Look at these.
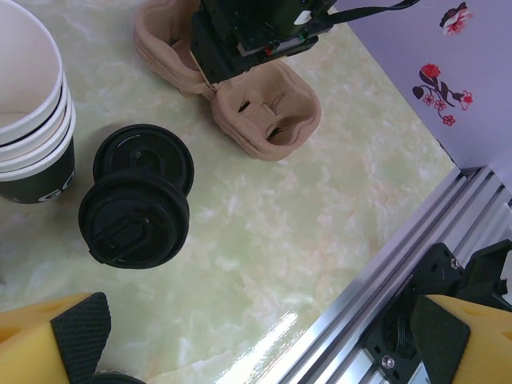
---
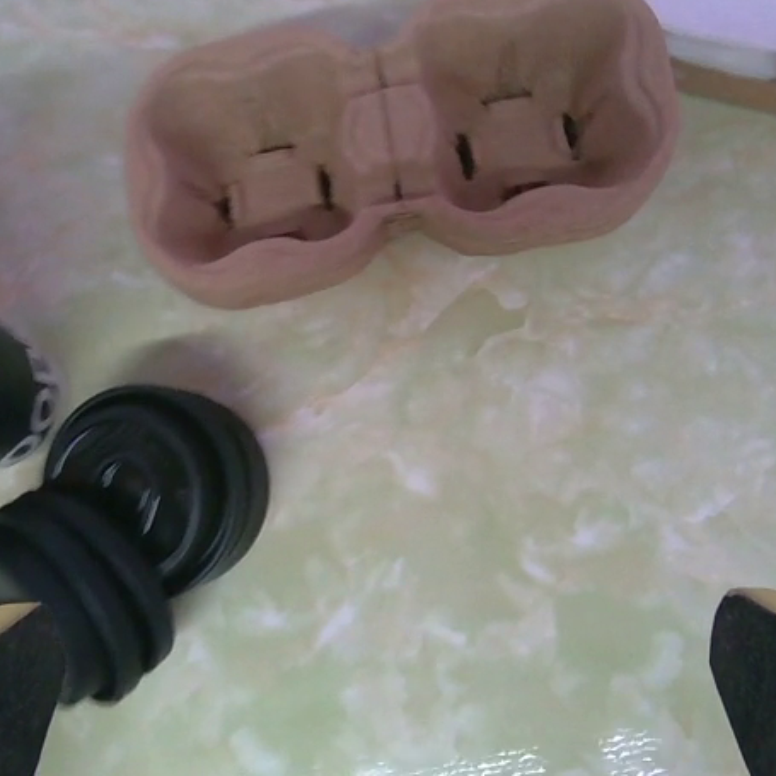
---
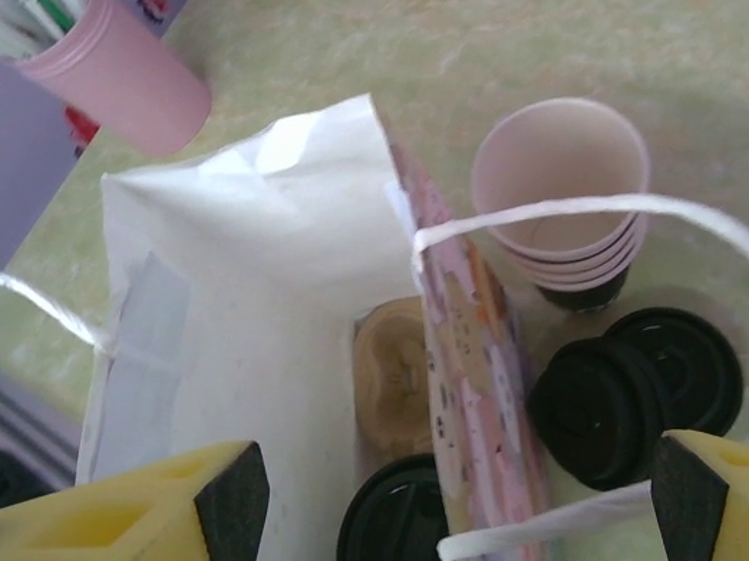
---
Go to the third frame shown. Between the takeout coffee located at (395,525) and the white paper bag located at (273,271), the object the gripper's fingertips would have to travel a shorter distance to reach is the takeout coffee.
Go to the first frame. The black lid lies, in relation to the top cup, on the right side of it in the image.
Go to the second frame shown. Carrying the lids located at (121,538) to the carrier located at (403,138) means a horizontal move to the right in the frame.
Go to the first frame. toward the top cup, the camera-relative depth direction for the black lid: closer
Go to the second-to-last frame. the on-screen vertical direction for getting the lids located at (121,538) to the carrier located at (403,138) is up
